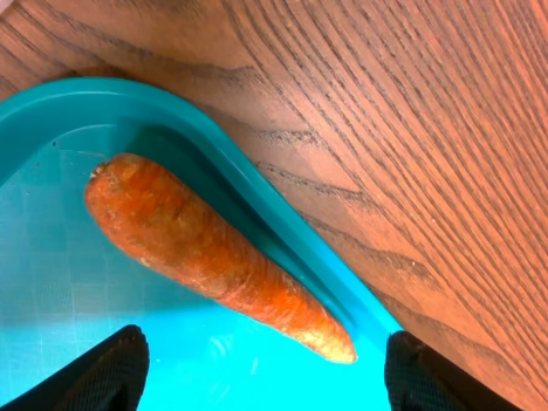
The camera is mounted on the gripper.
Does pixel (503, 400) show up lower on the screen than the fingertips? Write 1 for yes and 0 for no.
1
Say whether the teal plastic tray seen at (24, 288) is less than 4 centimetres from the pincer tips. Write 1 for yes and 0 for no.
0
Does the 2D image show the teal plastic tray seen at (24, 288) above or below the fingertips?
above
